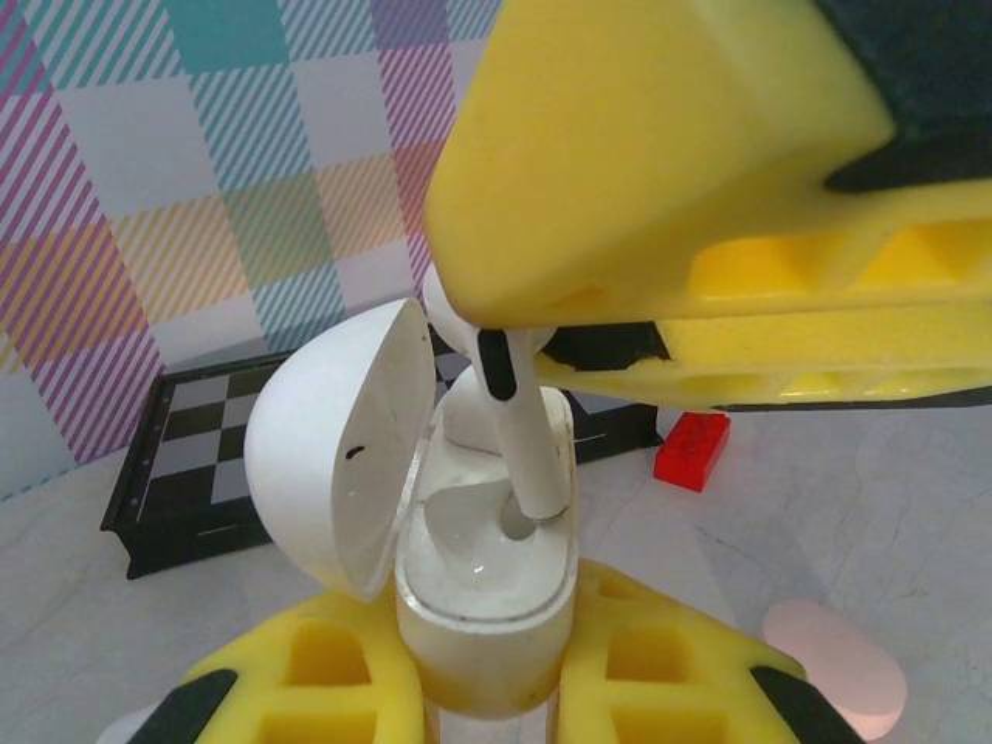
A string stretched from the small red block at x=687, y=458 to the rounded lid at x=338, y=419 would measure 363 mm.
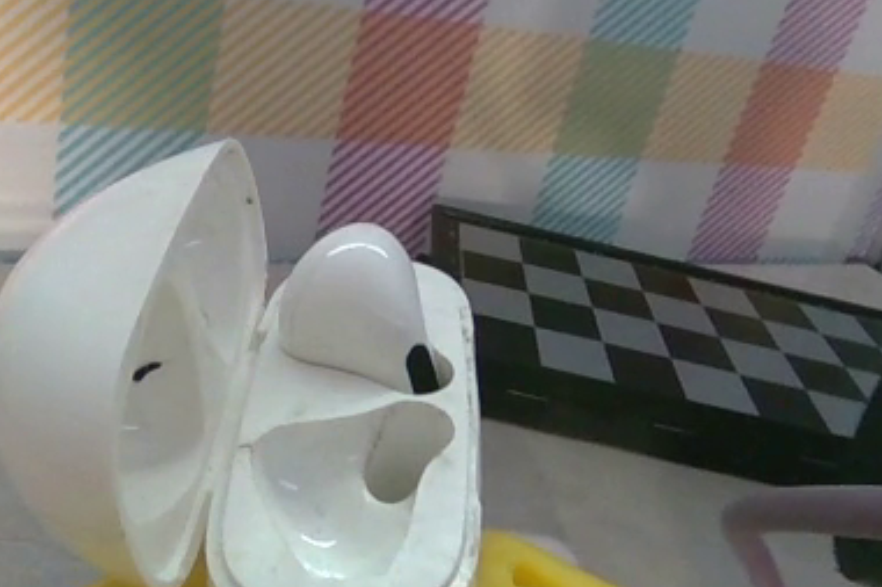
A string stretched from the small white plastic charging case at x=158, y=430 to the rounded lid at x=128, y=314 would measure 11 mm.
